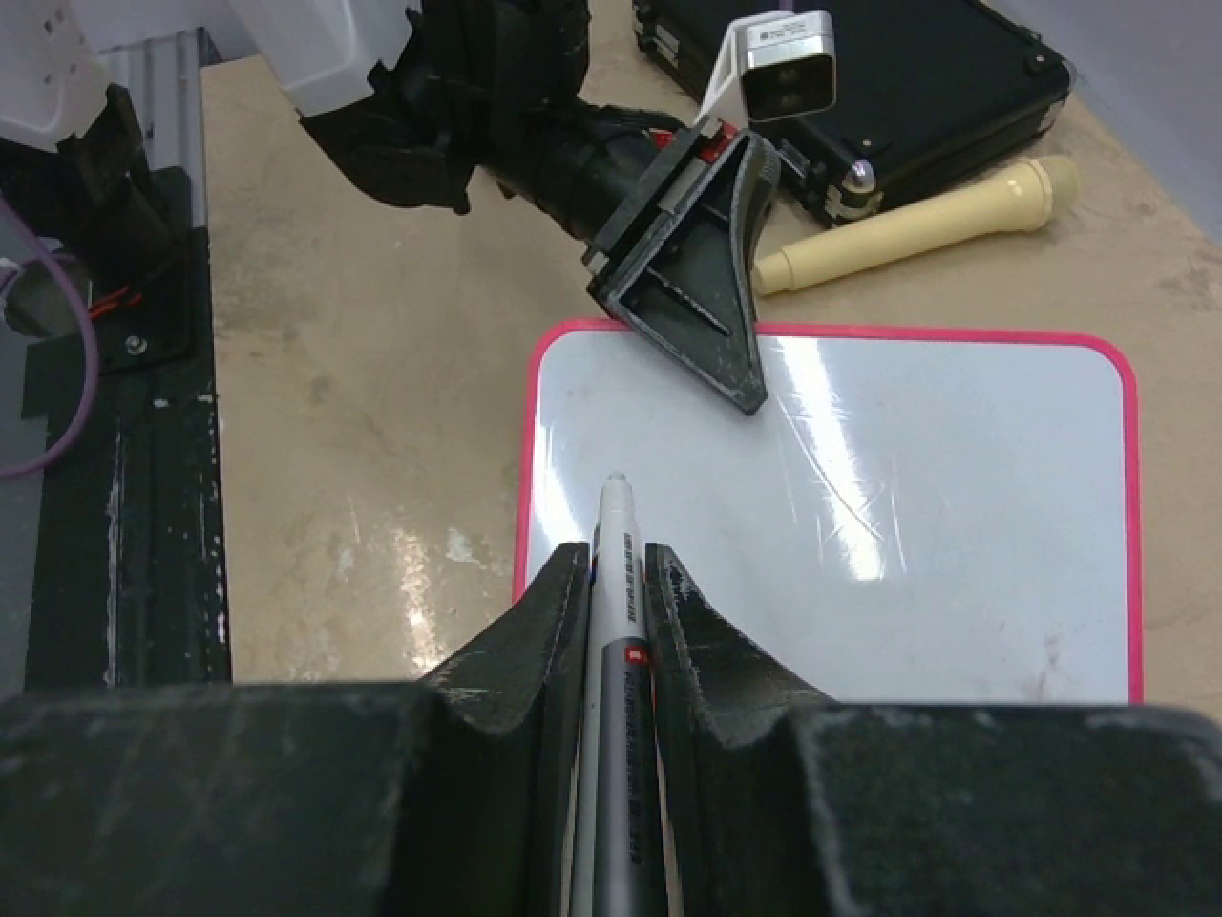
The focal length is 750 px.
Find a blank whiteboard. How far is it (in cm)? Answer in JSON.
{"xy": [917, 554], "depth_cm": 30.7}
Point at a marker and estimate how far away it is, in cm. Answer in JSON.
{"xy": [615, 512], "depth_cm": 15.1}
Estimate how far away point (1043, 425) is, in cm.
31.5
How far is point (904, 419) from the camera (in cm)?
32.3
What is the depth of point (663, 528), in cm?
32.3
